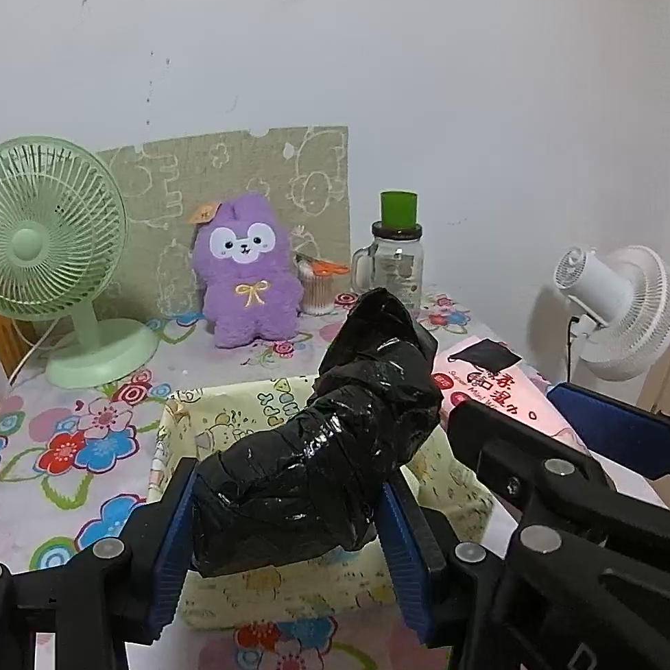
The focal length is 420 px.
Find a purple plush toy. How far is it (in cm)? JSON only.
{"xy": [247, 279], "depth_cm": 54.8}
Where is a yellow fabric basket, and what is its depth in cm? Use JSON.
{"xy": [212, 594], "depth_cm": 20.0}
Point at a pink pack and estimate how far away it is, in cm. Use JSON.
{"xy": [502, 394], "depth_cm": 12.8}
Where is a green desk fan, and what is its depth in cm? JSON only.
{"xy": [40, 244], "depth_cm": 37.0}
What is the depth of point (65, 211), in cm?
37.0
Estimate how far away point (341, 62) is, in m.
0.53
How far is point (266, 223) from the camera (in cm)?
57.8
